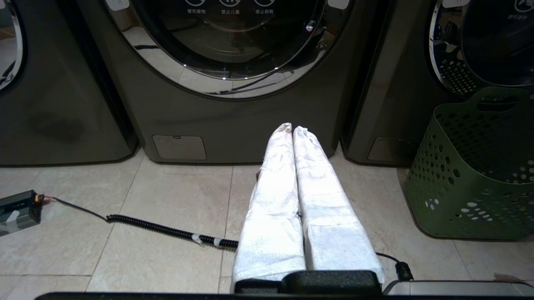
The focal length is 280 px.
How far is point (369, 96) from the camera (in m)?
0.781
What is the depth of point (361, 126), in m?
0.859
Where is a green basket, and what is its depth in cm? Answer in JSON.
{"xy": [469, 186], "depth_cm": 58.9}
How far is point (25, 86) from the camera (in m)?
0.713
